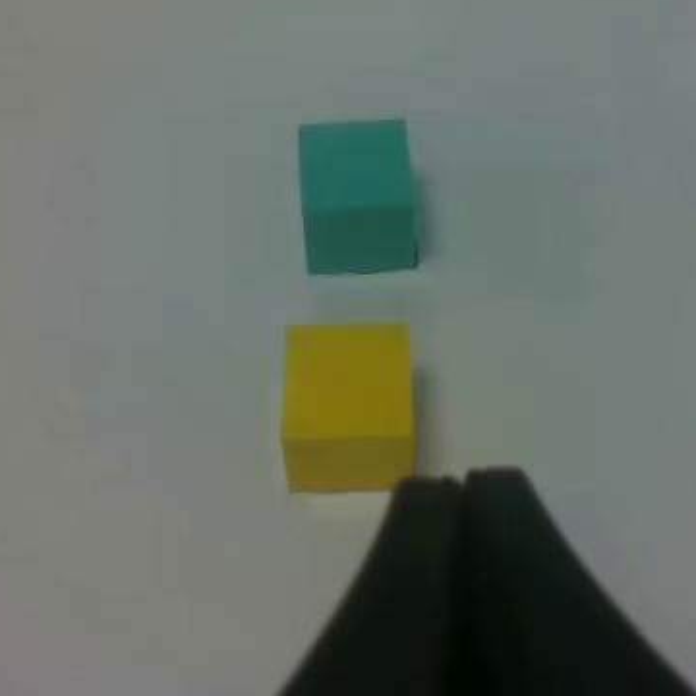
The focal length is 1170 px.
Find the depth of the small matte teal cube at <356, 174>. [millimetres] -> The distance between the lens and the small matte teal cube at <356, 174> is 419 millimetres.
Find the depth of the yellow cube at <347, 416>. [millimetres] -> The distance between the lens and the yellow cube at <347, 416> is 360 millimetres.
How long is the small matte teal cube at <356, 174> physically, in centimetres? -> At full length, the small matte teal cube at <356, 174> measures close to 5.6 centimetres.
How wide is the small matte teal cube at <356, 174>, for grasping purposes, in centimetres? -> The width across the small matte teal cube at <356, 174> works out to 3.9 centimetres.
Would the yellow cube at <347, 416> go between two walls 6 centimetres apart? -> yes
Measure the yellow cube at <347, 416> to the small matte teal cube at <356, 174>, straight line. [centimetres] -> The real-world distance between the yellow cube at <347, 416> and the small matte teal cube at <356, 174> is approximately 9.7 centimetres.
